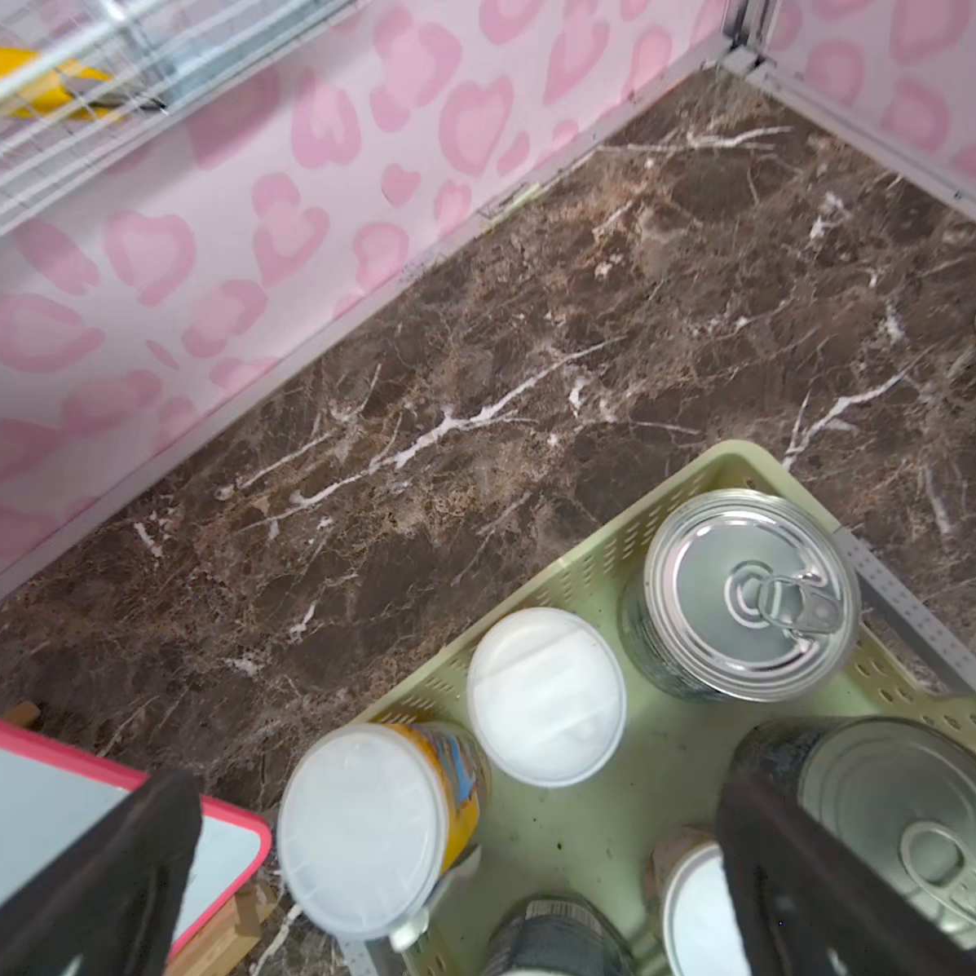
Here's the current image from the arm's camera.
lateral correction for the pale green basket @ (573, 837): right
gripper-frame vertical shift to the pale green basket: down 22 centimeters
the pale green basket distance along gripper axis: 13 centimeters
